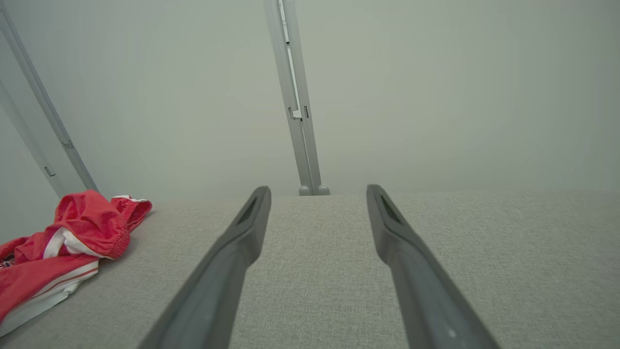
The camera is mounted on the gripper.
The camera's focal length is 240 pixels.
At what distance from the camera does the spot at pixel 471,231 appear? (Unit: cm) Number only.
31.5
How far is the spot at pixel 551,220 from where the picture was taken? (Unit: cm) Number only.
31.3
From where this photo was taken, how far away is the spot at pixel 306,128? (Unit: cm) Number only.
72.6
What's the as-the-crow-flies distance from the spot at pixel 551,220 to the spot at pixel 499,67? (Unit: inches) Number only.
16.0
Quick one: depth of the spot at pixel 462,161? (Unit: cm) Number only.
65.3
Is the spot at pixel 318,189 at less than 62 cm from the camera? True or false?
false
